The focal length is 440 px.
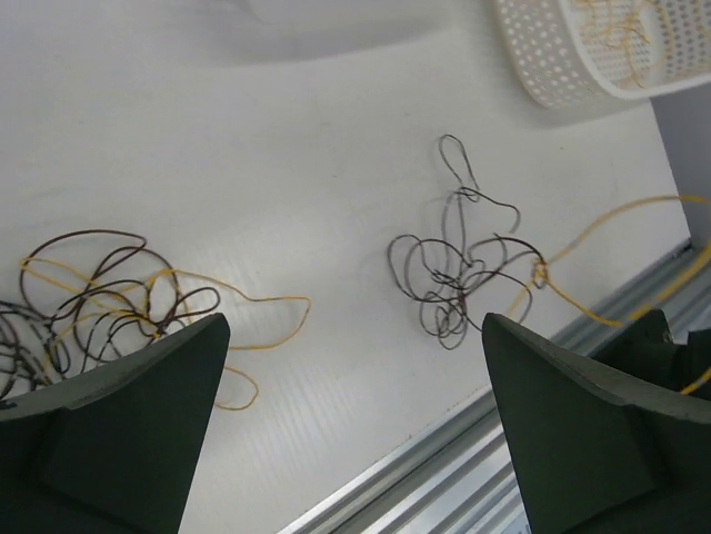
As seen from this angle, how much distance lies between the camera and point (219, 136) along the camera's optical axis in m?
0.31

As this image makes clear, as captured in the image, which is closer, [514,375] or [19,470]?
[19,470]

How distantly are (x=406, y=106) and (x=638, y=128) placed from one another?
379mm

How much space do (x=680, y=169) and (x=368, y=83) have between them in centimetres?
54.0

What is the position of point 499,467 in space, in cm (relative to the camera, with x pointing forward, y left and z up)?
(40.6, -13.3, -18.1)

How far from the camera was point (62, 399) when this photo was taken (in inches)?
3.00

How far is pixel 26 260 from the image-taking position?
0.25 m

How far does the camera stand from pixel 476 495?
1.280 feet

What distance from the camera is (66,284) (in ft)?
0.85

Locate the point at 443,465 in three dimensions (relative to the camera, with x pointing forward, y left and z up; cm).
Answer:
(37.8, -7.5, -16.7)

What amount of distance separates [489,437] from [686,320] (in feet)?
1.27

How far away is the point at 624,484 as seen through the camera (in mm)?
71

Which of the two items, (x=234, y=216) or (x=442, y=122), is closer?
(x=234, y=216)

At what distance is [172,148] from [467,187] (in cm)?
26.3

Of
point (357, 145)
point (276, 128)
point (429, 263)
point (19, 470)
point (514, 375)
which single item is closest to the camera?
point (19, 470)

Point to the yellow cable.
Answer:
(617, 211)

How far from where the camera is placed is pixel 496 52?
455 mm

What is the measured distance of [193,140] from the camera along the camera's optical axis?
30.2 cm
